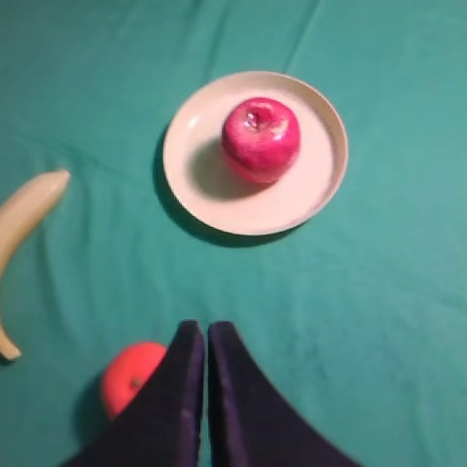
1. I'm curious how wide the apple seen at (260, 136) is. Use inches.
Around 2.9 in, I'd say.
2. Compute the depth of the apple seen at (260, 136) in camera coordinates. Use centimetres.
43.8 cm from the camera.
